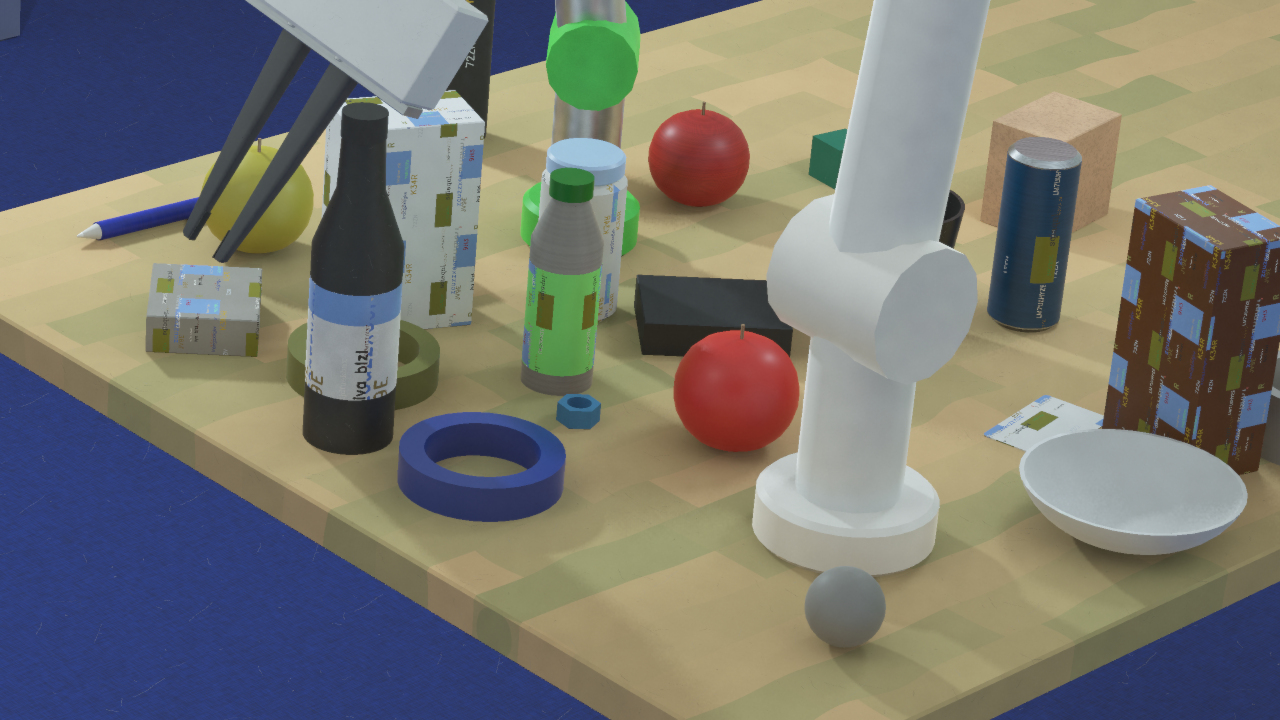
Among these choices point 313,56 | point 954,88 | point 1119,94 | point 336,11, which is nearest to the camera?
point 336,11

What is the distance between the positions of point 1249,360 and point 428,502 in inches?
21.90

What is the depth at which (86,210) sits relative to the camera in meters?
2.893

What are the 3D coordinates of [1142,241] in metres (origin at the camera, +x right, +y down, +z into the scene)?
(0.335, -0.079, 2.622)

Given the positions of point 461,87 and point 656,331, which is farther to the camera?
point 461,87

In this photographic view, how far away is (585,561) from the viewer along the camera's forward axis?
2.471 m

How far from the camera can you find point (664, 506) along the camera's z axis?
2.546 metres

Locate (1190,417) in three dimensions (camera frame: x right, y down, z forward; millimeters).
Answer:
(366, 38, 2610)

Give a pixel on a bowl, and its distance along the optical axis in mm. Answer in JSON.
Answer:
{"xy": [1132, 490], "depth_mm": 2607}

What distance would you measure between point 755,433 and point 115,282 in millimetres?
499

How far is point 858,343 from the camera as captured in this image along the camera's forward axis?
241.1cm

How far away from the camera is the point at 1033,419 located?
8.870 feet

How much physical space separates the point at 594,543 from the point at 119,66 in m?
2.812

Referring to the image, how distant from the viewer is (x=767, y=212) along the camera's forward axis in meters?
2.992

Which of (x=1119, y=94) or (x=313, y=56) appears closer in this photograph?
(x=1119, y=94)

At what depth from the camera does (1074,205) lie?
2.803 metres

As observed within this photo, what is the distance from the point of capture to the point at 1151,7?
11.389ft

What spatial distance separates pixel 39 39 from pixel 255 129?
325.5cm
